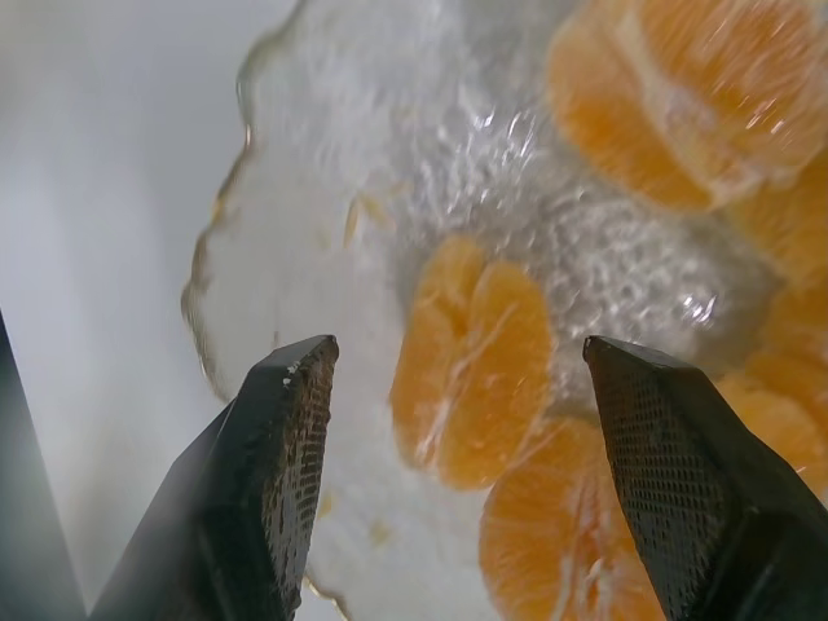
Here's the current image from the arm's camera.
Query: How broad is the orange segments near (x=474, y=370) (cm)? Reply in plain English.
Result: Measured across, the orange segments near (x=474, y=370) comes to 4.2 centimetres.
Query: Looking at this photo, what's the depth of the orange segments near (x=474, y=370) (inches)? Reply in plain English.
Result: The camera sees the orange segments near (x=474, y=370) at a depth of 5.2 inches.
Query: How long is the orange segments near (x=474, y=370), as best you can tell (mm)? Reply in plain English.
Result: At its longest, the orange segments near (x=474, y=370) measures roughly 63 millimetres.
